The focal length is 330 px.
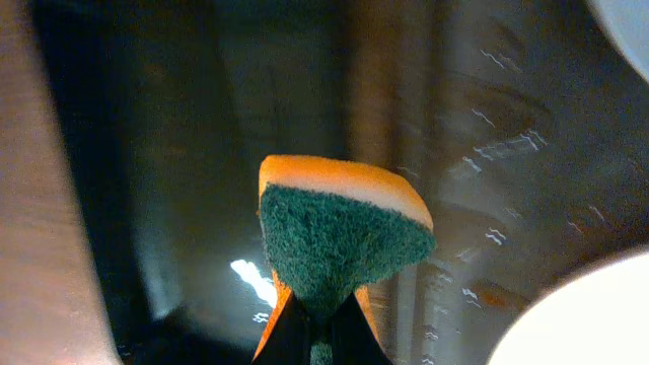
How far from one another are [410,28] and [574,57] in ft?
0.205

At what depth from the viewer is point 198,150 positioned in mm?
208

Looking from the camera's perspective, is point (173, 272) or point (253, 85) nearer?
point (253, 85)

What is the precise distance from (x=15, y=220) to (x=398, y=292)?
404 millimetres

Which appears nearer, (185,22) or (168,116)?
(185,22)

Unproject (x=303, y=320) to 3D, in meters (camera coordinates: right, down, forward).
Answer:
(-0.005, 0.031, 0.073)

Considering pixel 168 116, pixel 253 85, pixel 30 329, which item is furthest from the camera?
pixel 30 329

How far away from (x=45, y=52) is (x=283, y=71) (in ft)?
0.501

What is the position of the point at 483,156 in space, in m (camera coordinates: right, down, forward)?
(0.068, -0.012, 0.142)

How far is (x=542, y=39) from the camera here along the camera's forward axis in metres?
0.123

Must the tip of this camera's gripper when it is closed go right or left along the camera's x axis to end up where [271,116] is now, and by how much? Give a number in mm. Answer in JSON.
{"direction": "left", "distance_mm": 29}

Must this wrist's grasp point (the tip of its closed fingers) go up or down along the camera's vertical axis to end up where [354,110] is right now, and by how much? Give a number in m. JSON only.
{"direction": "up", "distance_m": 0.069}

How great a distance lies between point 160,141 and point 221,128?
0.055m

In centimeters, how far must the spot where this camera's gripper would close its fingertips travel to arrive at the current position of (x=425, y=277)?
8.9

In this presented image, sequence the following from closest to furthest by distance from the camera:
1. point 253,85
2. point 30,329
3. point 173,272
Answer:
point 253,85, point 173,272, point 30,329

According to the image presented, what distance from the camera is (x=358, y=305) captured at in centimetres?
7.9

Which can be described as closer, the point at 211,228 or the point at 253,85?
the point at 253,85

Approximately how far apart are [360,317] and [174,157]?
18.8cm

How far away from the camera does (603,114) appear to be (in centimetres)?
12.1

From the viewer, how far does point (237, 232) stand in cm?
21.2

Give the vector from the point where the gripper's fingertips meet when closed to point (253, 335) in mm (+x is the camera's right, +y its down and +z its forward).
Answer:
(-51, 74, 137)

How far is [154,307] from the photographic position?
26.8 centimetres

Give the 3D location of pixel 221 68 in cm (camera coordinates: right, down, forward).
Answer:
(-5.9, -6.5, 18.5)

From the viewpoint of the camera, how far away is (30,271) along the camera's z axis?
359 millimetres

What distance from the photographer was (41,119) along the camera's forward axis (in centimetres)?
27.8

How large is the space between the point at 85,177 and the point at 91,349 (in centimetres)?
23.6

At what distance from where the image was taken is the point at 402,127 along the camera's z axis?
0.152 meters
